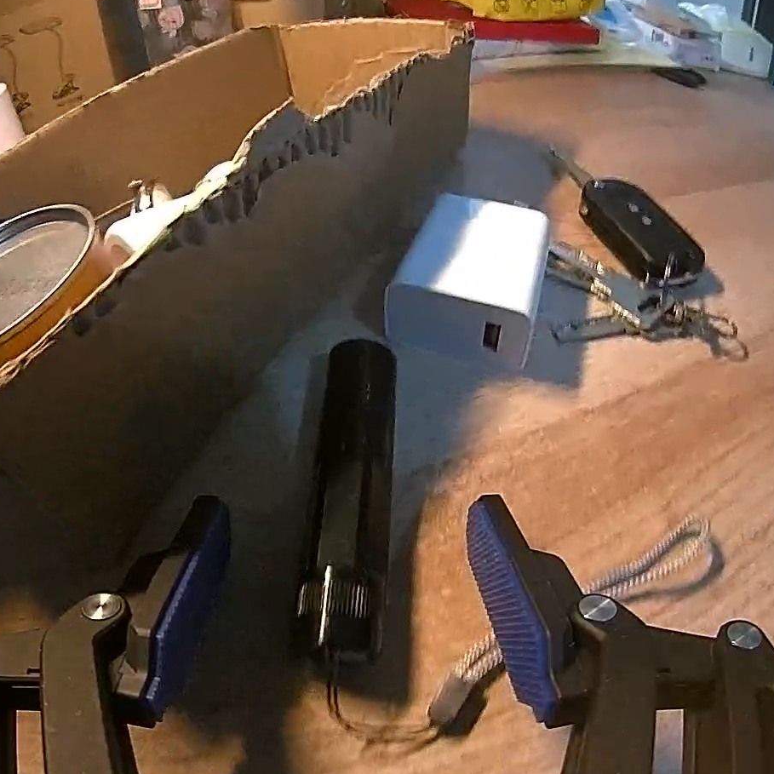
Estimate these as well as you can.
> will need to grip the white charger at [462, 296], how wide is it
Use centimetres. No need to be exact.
Something like 4 centimetres.
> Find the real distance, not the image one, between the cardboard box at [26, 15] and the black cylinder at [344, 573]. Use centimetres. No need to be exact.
Approximately 36 centimetres.
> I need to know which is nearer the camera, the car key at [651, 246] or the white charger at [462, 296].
The nearer one is the white charger.
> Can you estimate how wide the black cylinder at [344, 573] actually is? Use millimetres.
It's about 19 millimetres across.
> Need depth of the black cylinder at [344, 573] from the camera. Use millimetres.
It's 105 millimetres away.
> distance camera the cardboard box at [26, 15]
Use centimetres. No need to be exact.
24 centimetres.
